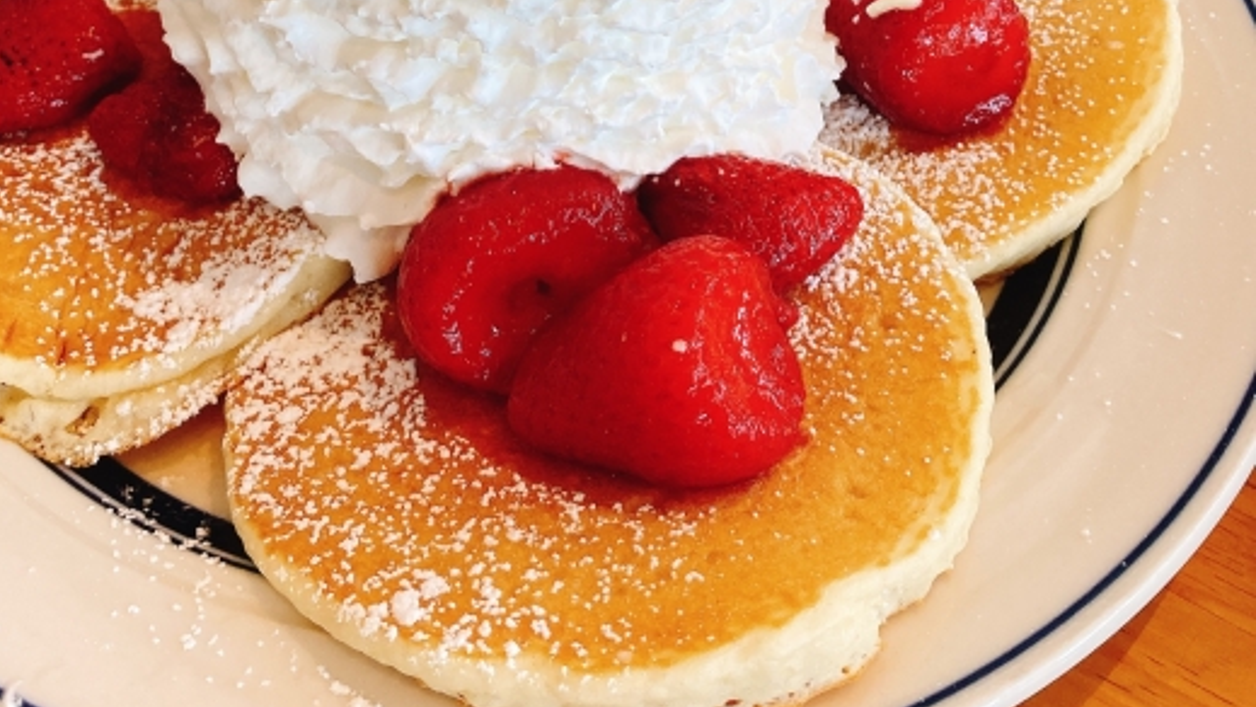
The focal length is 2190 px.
Side to side, the width of the red strawberry slice at <666, 371> is about 0.034m.
The red strawberry slice at <666, 371> and the pancake at <618, 548> are 0.029m apart.
